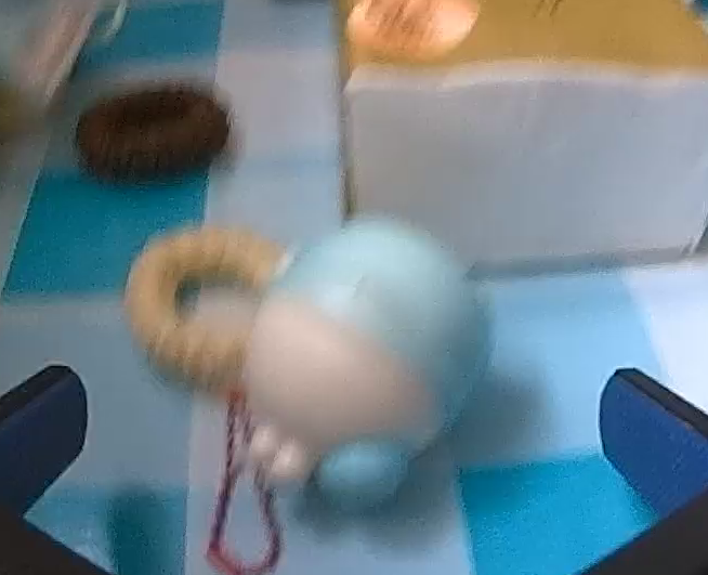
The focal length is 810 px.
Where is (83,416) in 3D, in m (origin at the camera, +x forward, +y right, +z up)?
(0.139, -0.048, -0.024)

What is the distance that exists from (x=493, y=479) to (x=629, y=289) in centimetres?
6.8

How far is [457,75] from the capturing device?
16.5 cm

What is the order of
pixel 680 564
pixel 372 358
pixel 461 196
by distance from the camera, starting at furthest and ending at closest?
pixel 461 196 → pixel 372 358 → pixel 680 564

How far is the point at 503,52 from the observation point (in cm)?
16.9

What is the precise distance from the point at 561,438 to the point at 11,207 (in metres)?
0.169

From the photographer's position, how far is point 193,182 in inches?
9.19

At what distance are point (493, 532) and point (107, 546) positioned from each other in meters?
0.078

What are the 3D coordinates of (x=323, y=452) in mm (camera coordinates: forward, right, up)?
(148, -6, -31)

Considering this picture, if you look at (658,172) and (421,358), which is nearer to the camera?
(421,358)

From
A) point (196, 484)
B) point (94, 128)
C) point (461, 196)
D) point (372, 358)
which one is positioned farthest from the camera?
point (94, 128)

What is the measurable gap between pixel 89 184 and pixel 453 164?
0.116 metres

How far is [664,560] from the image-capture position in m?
0.070

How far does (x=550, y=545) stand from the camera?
0.155 m

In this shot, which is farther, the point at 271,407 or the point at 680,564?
the point at 271,407

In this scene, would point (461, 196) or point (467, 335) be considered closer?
point (467, 335)

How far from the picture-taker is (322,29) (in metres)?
0.294

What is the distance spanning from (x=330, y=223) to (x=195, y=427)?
7.2 cm

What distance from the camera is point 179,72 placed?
0.276 metres

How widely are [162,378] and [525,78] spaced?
107mm

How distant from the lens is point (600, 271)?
8.10 inches

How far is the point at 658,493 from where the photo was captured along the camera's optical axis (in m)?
0.120

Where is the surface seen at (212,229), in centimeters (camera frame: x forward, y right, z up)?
(22.0, -3.9, 1.6)
